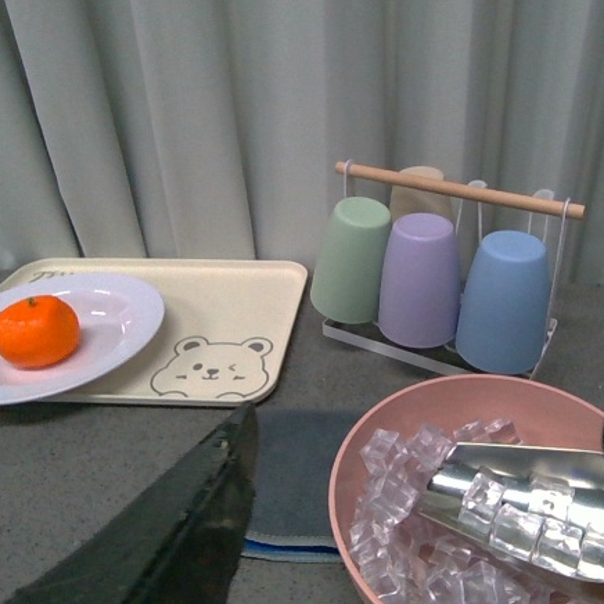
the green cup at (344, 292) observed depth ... 52.6 cm
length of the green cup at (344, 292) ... 12.3 cm
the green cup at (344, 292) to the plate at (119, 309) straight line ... 29.3 cm
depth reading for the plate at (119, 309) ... 64.2 cm
